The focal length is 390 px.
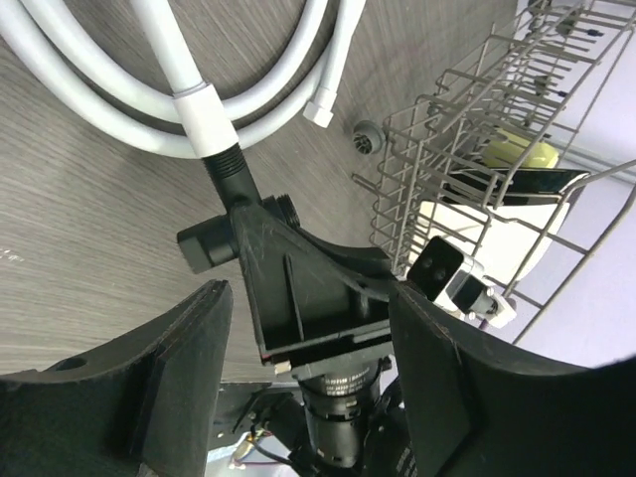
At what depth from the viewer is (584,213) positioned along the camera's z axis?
32.66 inches

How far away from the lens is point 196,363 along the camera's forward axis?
102 mm

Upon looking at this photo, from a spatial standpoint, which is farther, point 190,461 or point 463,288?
point 463,288

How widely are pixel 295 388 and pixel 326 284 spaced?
46.9cm

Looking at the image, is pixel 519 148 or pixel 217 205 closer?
pixel 217 205

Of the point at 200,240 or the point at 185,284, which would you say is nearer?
the point at 200,240

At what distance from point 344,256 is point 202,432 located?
0.158 meters

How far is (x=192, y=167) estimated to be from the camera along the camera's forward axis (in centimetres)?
27.1

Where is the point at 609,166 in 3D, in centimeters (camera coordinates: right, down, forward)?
(61.9, -15.8, 82.1)

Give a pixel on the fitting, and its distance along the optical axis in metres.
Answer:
(224, 234), 0.207 metres

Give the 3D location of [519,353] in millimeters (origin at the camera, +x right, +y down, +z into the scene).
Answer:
(41, 23, 80)

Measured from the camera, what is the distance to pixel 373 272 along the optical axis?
0.262 m

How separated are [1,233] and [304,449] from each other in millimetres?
468

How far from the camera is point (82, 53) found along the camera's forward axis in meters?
0.167

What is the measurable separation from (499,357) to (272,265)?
0.145 metres

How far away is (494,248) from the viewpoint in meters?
0.616

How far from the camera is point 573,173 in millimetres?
602

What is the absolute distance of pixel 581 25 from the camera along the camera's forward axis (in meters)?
0.606
